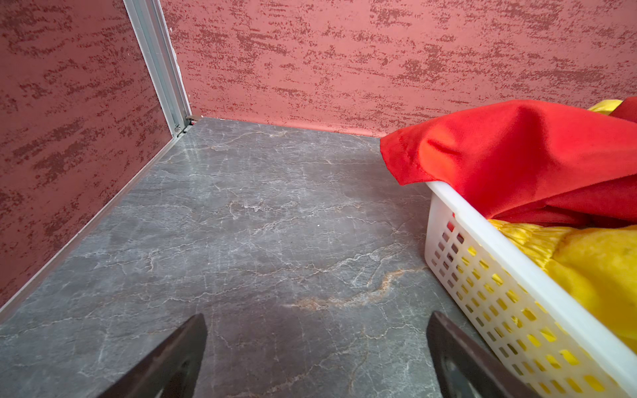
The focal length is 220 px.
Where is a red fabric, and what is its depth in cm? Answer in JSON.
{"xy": [538, 162], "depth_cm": 13.2}
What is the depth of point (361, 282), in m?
0.215
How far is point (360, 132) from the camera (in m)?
0.450
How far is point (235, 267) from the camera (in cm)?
21.6
